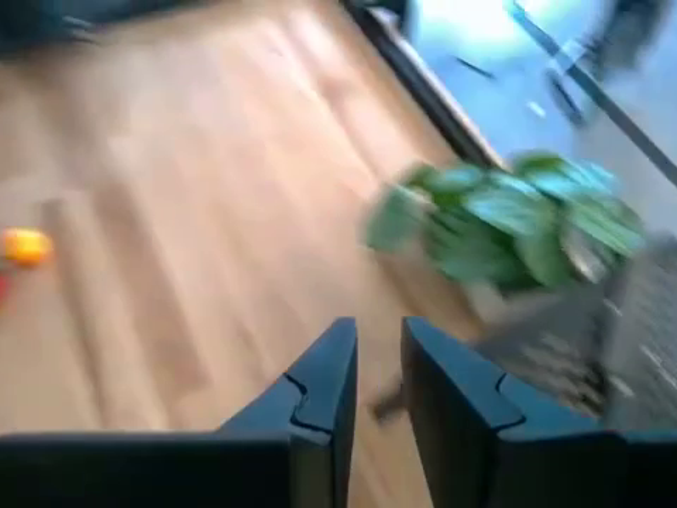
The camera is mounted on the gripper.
<question>Give me the range from the camera to pixel column 120, row 182.
A: 44.9 cm B: 88.0 cm</question>
<answer>A: 44.9 cm</answer>
<question>From the camera's point of view, which is nearer: pixel column 177, row 405 or pixel column 560, row 54?
A: pixel column 560, row 54 B: pixel column 177, row 405</question>
<answer>B: pixel column 177, row 405</answer>
<question>In three-dimensional space, how far apart are pixel column 100, row 234 and pixel column 120, row 182?
A: 3.2 cm B: 5.9 cm</question>
<answer>B: 5.9 cm</answer>
<question>From where this photo was taken, how far away is pixel column 100, row 234?
A: 42.3 cm B: 21.6 cm C: 30.2 cm</question>
<answer>A: 42.3 cm</answer>
<question>Estimate depth: pixel column 590, row 251.
A: 29.6 cm B: 62.1 cm</question>
<answer>A: 29.6 cm</answer>
<question>At what distance from the camera does pixel column 368, row 82 appear?
A: 53.9 cm B: 28.8 cm C: 101.1 cm</question>
<answer>A: 53.9 cm</answer>
